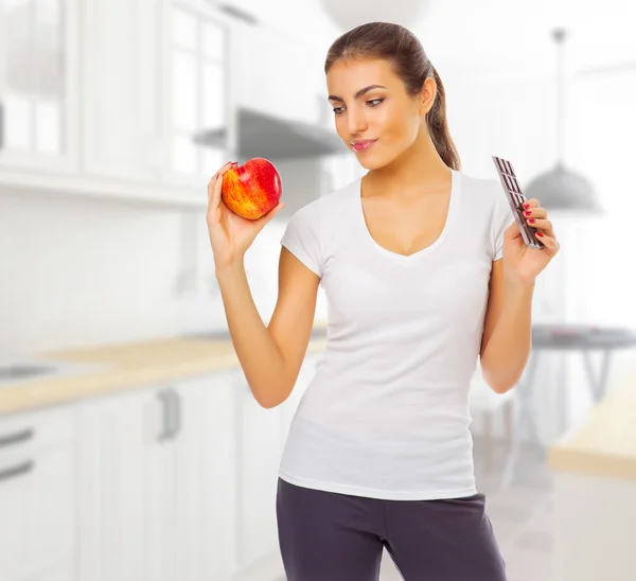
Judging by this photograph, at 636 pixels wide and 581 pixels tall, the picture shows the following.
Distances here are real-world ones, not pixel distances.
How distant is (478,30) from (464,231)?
3.31 metres

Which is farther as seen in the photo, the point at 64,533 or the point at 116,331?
the point at 116,331

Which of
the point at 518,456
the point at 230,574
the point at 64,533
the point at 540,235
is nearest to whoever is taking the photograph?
the point at 540,235

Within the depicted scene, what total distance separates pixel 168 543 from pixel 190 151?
1380 mm

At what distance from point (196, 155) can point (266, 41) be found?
115cm

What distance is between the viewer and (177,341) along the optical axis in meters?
2.91

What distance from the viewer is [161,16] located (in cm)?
252

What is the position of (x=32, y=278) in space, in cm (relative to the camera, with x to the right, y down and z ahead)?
(-98, -4, 249)

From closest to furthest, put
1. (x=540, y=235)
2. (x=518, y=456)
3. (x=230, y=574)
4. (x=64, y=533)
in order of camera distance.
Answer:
(x=540, y=235), (x=64, y=533), (x=230, y=574), (x=518, y=456)

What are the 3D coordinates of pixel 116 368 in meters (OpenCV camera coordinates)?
(-0.58, 0.22, 2.08)

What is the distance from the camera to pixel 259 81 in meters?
3.70

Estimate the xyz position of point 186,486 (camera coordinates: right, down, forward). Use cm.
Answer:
(-40, 60, 222)

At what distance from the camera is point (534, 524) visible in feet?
10.4

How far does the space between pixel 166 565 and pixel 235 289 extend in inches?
61.7

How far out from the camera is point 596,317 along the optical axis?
15.2 feet

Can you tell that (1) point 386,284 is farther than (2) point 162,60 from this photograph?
No

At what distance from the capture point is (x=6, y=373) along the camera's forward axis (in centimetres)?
225

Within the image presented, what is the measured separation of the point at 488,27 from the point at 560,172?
851mm

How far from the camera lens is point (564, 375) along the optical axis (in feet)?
15.7

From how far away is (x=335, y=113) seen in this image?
898 mm

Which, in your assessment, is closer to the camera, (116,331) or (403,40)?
(403,40)

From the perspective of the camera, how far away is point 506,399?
416 centimetres

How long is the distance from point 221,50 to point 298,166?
2.30 feet
